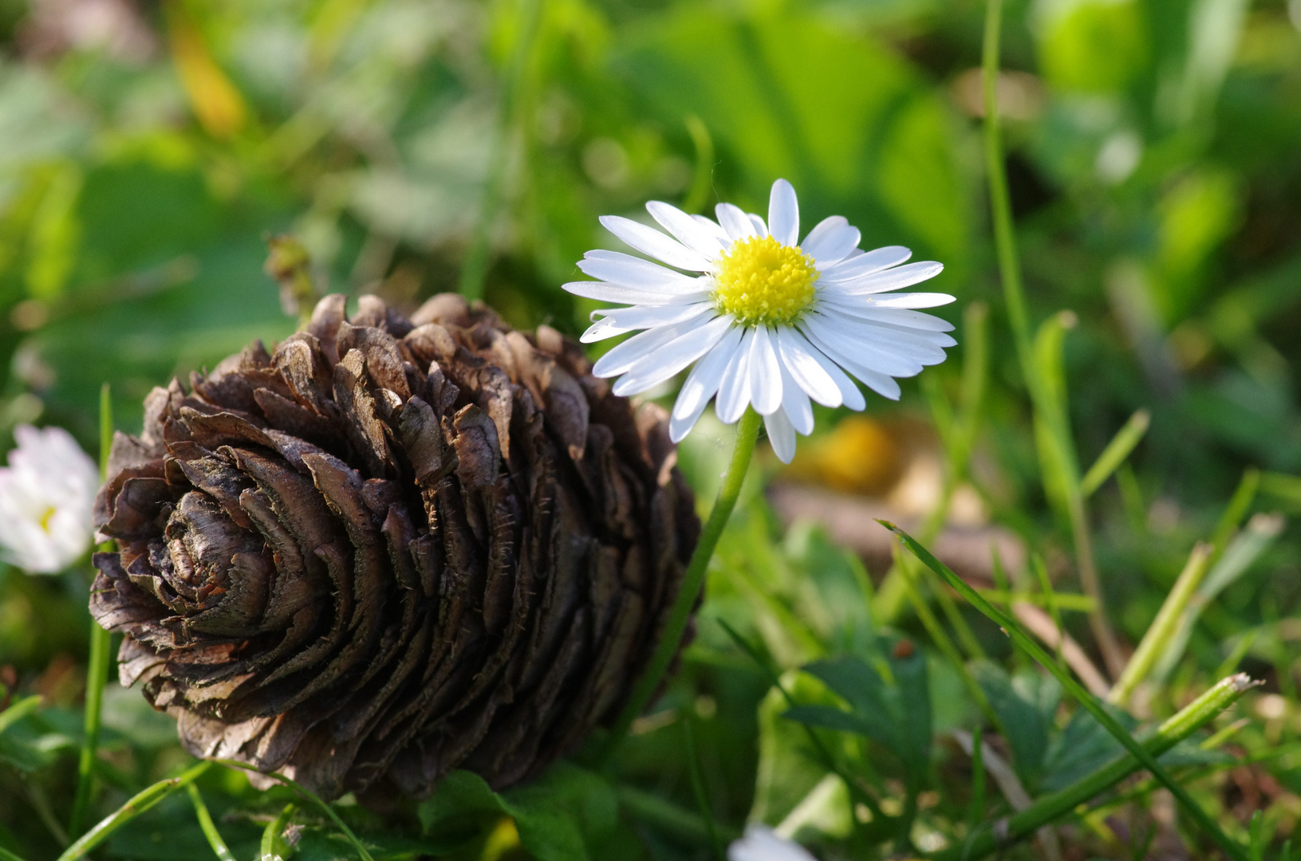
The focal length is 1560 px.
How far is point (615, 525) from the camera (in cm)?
9.8
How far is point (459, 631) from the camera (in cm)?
9.3
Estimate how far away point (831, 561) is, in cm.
12.8
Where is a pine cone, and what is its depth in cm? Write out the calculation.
Location: (393, 550)
Edges: (96, 582), (695, 519)
Apparent span = √((695 - 96)² + (582 - 519)²) = 602 px
Real span ≈ 3.6 cm
Distance from the camera = focal length × real span / apparent span = 1560 × 3.6 / 602 = 9.3 cm
